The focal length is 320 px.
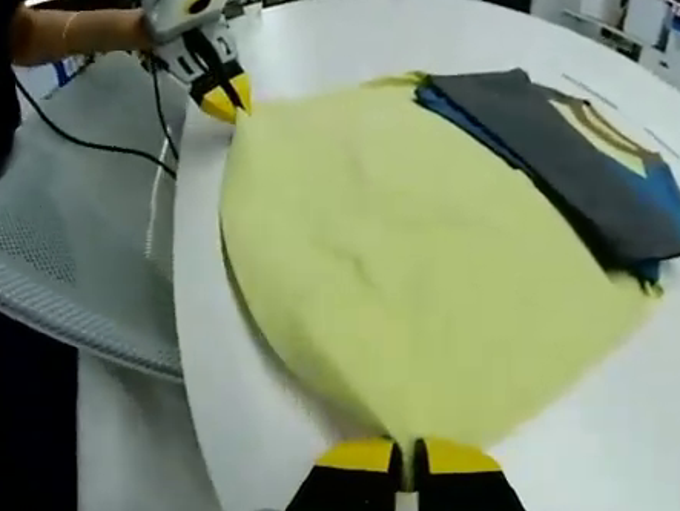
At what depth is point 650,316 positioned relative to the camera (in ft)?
0.428

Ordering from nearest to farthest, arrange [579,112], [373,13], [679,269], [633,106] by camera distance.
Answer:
[679,269]
[579,112]
[633,106]
[373,13]

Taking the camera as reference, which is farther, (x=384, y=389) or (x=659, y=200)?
(x=659, y=200)

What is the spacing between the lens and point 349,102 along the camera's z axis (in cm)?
32.2

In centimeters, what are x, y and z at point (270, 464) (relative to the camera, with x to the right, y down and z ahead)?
(-3.6, 9.4, 12.6)

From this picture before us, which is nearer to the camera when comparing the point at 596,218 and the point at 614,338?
the point at 614,338

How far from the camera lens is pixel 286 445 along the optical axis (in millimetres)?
131

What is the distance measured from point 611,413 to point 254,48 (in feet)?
2.658

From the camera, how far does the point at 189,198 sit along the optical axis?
0.861 ft

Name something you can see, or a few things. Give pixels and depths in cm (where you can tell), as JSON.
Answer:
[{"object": "grey mesh chair", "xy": [63, 253]}, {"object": "garment", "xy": [398, 260], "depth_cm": 18.2}]

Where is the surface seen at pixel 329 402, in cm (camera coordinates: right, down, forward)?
(-0.7, 6.8, 14.2)

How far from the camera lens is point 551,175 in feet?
0.680

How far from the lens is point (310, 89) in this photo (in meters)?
0.370

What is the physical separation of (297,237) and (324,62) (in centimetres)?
37.4

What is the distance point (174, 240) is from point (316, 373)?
16.3 cm

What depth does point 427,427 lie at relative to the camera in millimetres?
117

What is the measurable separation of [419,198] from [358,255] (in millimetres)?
61

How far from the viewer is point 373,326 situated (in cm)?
15.5
